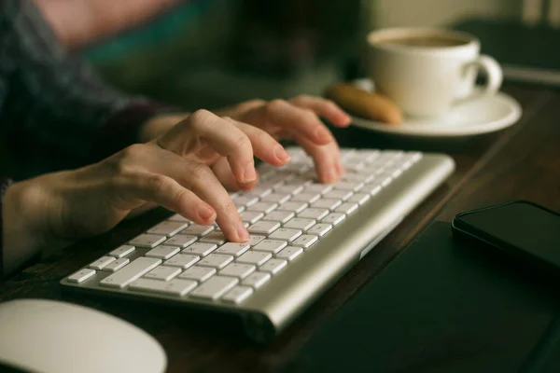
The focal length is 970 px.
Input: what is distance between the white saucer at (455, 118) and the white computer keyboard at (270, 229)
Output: approximately 32.5 centimetres
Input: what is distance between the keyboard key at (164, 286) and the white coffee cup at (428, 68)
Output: approximately 38.5 centimetres
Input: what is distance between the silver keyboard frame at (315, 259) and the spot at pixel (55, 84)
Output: approximately 53.2 centimetres
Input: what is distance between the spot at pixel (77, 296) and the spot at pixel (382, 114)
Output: approximately 35.8 centimetres
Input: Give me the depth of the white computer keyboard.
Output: approximately 59.6 centimetres
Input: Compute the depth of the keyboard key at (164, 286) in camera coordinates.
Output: approximately 53.6 centimetres
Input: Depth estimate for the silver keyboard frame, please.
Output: approximately 55.8 centimetres
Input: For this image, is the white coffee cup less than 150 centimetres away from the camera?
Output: yes
